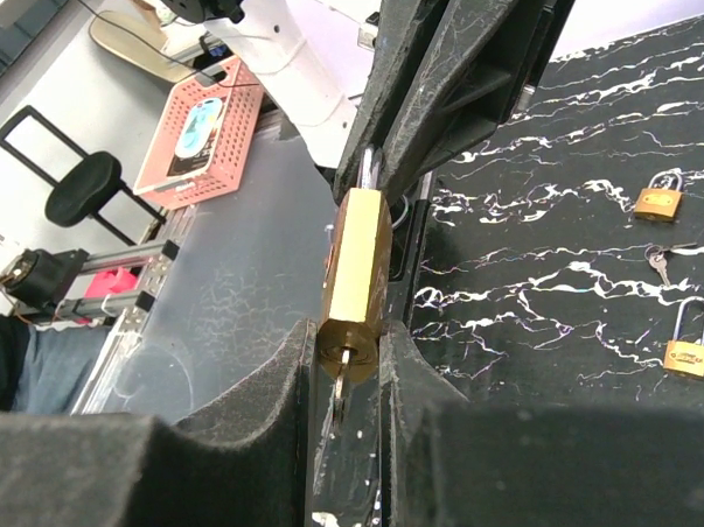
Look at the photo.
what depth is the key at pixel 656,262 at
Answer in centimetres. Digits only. 46.1
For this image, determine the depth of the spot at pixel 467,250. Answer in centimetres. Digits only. 59.2
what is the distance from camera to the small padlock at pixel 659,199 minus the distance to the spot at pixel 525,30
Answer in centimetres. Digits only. 30.9
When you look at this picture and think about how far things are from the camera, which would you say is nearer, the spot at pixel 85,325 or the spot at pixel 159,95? spot at pixel 85,325
